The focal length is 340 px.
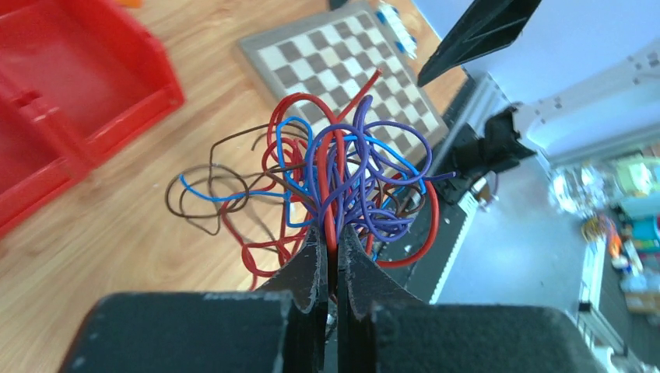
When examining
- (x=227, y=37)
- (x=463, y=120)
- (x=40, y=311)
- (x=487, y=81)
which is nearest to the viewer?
(x=40, y=311)

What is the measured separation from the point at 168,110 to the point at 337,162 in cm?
29.5

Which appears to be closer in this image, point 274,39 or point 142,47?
point 142,47

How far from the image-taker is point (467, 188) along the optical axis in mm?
643

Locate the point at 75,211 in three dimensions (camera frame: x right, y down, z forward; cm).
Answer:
(-25.2, 2.1, 32.1)

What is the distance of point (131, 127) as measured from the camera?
332mm

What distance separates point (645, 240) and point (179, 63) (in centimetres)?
388.8

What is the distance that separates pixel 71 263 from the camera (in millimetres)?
310

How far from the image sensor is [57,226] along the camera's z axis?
0.31m

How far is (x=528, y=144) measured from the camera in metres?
0.52

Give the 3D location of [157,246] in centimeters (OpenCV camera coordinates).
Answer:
(-18.7, 6.0, 35.1)

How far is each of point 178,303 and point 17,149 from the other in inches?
15.21

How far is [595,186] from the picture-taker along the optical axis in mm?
787

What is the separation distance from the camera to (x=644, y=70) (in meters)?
0.39

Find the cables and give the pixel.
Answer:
(340,183)

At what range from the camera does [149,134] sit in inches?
14.73

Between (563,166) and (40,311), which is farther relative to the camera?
(563,166)

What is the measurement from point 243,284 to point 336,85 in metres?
0.31
